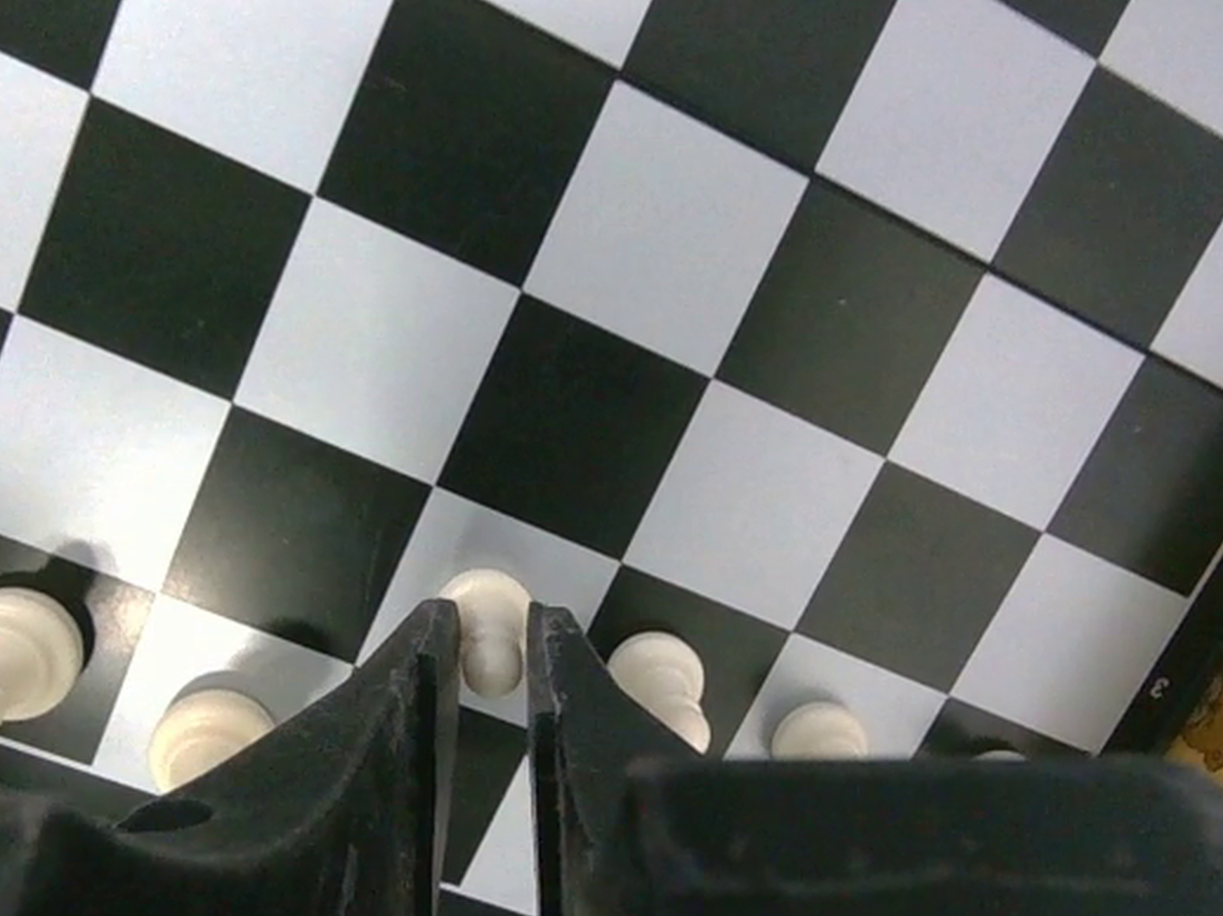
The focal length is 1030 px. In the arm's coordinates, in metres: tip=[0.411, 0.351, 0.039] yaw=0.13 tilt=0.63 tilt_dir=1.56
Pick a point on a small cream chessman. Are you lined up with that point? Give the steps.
Small cream chessman: pixel (485, 607)
Going straight down, the gripper lands at: (490, 604)
Error right in the picture ≈ 0.000 m
Error up in the picture ≈ 0.000 m
Picture right, in the arm's axes = (cos(yaw), sin(yaw)) = (cos(0.13), sin(0.13)) = (0.992, 0.130)
Picture up, in the arm's axes = (-sin(yaw), cos(yaw)) = (-0.130, 0.992)
Move = error right × picture right + error up × picture up = 0.000 × (0.992, 0.130) + 0.000 × (-0.130, 0.992) = (0.000, 0.000) m
Target = tip + move = (0.411, 0.351) + (0.000, 0.000) = (0.411, 0.351) m
Length of the move = √(0.000² + 0.000²) = 0.000 m
Lined up (within 0.02 m)? 0.000 < 0.02, so yes
